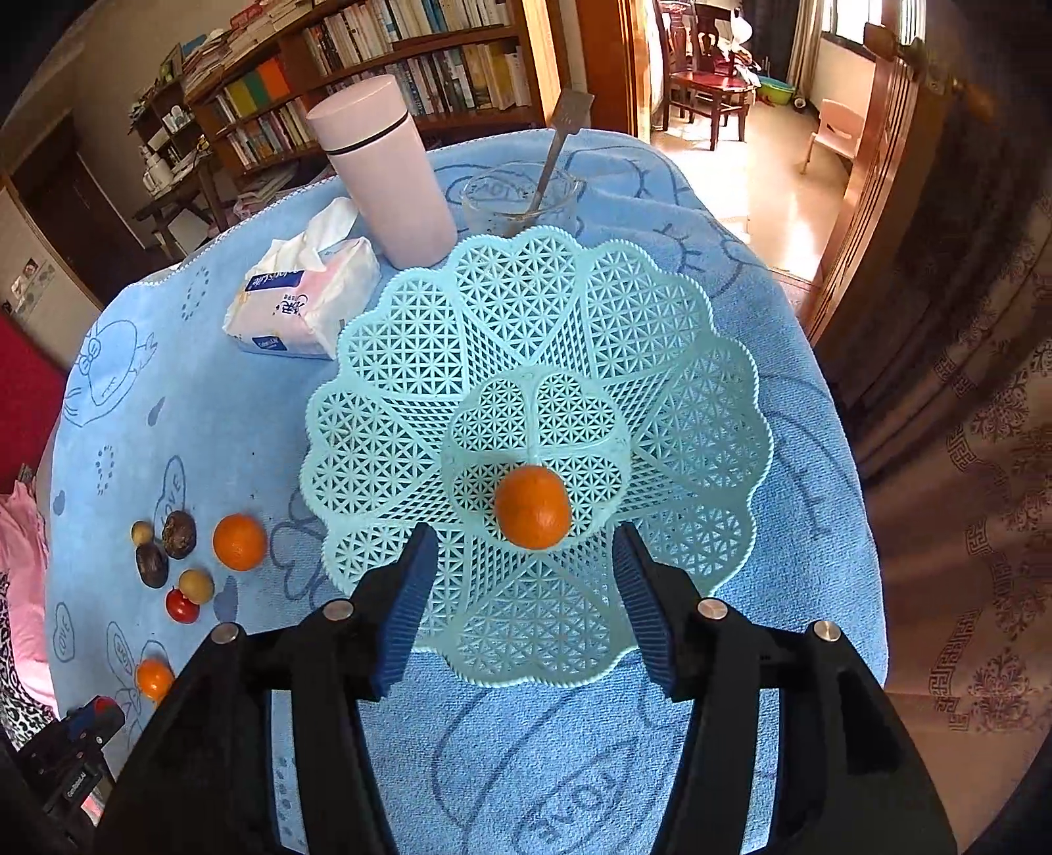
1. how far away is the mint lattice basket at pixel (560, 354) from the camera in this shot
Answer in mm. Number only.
239
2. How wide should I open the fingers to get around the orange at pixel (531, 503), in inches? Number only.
1.3
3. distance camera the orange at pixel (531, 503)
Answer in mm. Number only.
174
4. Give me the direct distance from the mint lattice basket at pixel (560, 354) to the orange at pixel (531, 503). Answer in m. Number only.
0.102
